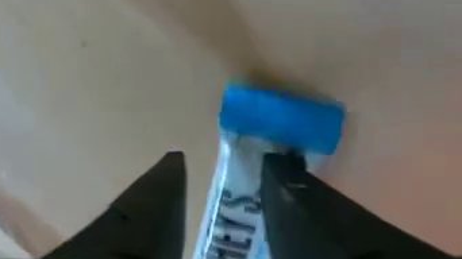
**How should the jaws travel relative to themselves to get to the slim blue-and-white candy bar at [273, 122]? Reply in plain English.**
Approximately 1.1 cm right, 1.3 cm up and 0.3 cm forward.

